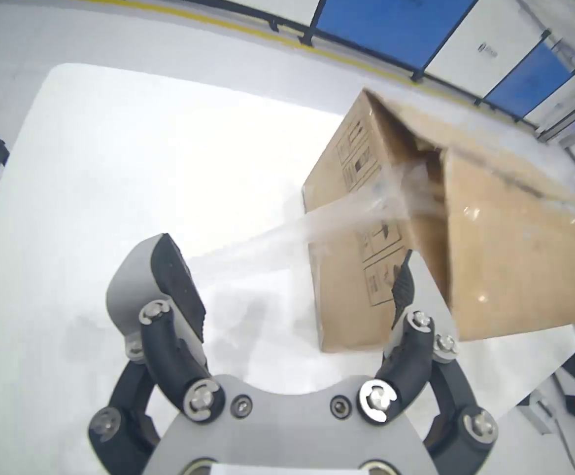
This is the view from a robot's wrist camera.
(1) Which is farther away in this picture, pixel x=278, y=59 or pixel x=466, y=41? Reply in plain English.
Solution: It would be pixel x=466, y=41.
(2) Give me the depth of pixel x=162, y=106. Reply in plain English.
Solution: Approximately 13.8 inches.
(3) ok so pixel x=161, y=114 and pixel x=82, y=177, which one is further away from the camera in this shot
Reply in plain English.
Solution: My answer is pixel x=161, y=114.
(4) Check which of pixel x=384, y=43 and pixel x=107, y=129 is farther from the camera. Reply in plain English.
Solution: Pixel x=384, y=43 sits farther back.
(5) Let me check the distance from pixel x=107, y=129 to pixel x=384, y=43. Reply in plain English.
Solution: Looks like 115.4 inches.
